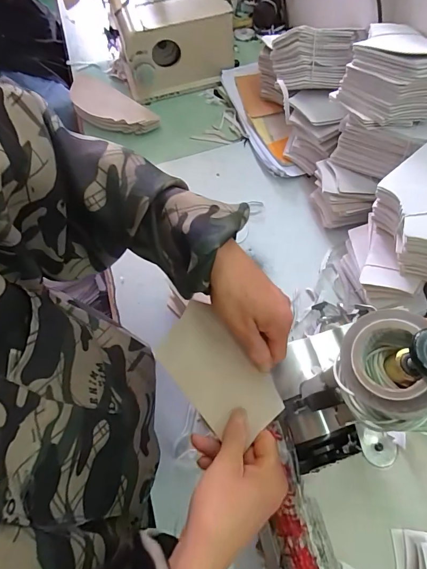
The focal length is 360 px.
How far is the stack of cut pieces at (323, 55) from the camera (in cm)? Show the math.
Endpoints: (274, 38), (364, 38)
True size ≈ 15.1 cm
Apparent size = 364 - 274 = 90 px
Distance = focal length × true size / apparent size = 360 × 15.1 / 90 = 60.4 cm
